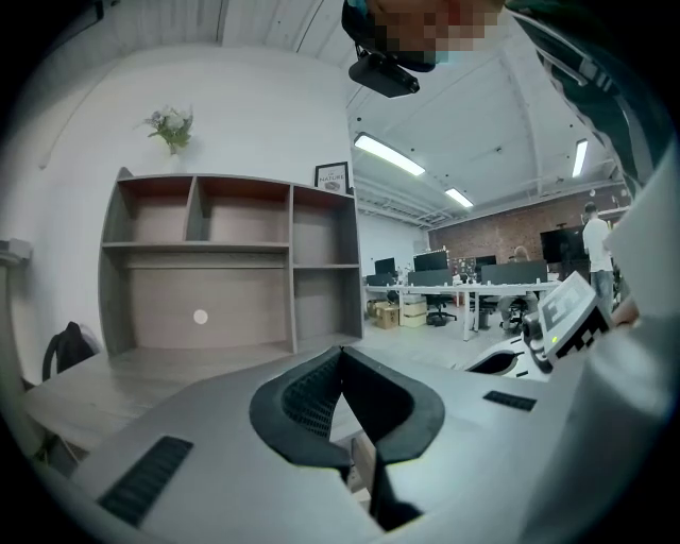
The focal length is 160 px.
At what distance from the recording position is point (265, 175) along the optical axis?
22.75 inches

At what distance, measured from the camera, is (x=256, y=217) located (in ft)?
1.840

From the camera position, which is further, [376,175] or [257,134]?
[376,175]

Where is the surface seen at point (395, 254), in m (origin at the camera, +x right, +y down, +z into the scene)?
(1.651, -0.439, 4.573)

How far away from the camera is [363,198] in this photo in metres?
3.774

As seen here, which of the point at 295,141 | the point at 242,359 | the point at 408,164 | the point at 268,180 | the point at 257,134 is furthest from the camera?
the point at 408,164

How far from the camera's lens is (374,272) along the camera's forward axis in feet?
13.856

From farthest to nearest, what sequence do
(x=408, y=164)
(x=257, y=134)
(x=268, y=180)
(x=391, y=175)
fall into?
(x=391, y=175) → (x=408, y=164) → (x=257, y=134) → (x=268, y=180)

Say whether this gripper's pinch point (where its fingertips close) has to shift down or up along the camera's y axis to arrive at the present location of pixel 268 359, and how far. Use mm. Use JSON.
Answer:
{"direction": "down", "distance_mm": 211}

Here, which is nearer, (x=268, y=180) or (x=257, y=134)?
(x=268, y=180)

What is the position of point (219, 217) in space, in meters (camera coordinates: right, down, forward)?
(-0.441, -0.191, 0.494)

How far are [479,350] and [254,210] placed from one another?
263.0cm

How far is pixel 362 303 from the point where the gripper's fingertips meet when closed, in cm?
49.8

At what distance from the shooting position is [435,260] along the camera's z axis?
2.406m

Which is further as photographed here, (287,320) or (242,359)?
(287,320)

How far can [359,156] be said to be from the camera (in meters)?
2.150

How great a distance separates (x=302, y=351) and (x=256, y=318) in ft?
0.686

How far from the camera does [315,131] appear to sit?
27.81 inches

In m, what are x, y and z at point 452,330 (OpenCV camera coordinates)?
(1.959, 1.079, 2.369)

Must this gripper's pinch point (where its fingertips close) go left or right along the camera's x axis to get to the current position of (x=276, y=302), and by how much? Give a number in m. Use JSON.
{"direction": "left", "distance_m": 0.245}

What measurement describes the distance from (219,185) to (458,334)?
3230 millimetres

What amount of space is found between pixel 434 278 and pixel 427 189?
2.264m

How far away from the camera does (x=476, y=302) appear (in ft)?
6.772

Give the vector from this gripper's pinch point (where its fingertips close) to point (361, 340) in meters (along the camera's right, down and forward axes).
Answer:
(0.073, 0.209, 0.449)

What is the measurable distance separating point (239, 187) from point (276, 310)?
18.29 inches

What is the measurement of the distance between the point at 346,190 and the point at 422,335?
104.60 inches

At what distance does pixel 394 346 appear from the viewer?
6.898 ft
